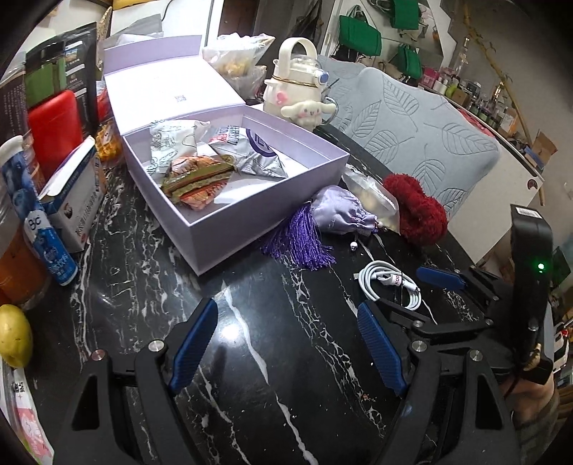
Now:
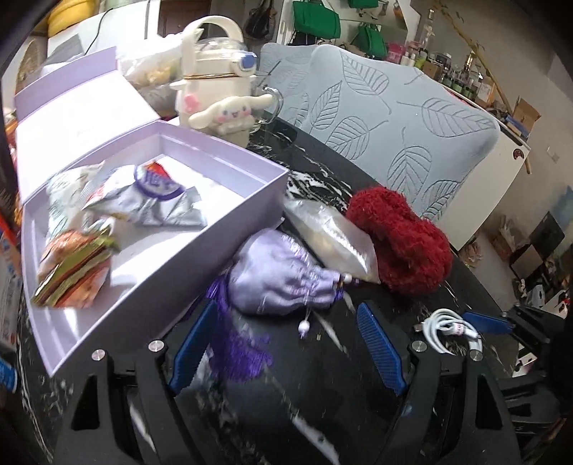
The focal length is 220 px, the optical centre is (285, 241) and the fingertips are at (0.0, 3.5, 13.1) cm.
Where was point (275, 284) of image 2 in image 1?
[342, 210]
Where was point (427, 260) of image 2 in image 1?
[430, 216]
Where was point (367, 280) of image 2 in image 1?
[392, 229]
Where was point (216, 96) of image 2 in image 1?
[299, 97]
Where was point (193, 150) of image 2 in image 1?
[275, 132]
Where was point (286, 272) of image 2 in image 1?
[348, 205]
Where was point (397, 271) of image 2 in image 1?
[411, 225]
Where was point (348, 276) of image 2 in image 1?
[381, 222]
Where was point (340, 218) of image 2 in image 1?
[379, 185]
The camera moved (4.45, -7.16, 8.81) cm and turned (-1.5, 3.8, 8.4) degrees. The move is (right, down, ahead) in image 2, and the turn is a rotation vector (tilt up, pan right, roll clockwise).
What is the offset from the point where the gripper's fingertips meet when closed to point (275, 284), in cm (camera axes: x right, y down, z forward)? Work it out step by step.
Match in image 1: (342, 210)
Lens distortion: small
Corrected for the turn = (342, 210) rotated by (1.5, -3.8, -8.4) degrees = (321, 198)
Shift in y = 198 - 284 = -86 px
Pixels from centre = 198 - 241 = -43 px
Depth = (focal length * move down - pixels from centre * move ahead) / shift = (220 * (-7.16) - (-43) * 8.81) / (-86) = (-1575.2 - (-378.83)) / (-86) = -1196.37 / (-86) = 13.9 cm
Right of the camera = (x - centre x) * depth / focal length = (275 - 285) * 13.9 / 220 = -0.6 cm
Down from the camera = (y - centre y) * depth / focal length = (284 - 241) * 13.9 / 220 = 2.7 cm
Offset = (right, down, depth) - fingertips = (-0.6, 2.7, 13.9) - (0.0, 3.5, 13.1) = (-0.6, -0.8, 0.8) cm
Would closing now pinch that exact spot? maybe
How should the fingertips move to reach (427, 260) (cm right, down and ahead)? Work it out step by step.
Match in image 1: (430, 216)
Lens distortion: too large to triangulate
Estimated depth ≈ 13.4 cm
Right of the camera ≈ 10.2 cm
Down from the camera ≈ 1.3 cm
Offset = (right, down, depth) - fingertips = (10.2, 1.3, 13.4) - (0.0, 3.5, 13.1) = (10.2, -2.2, 0.3) cm
Would closing now pinch that exact spot? no
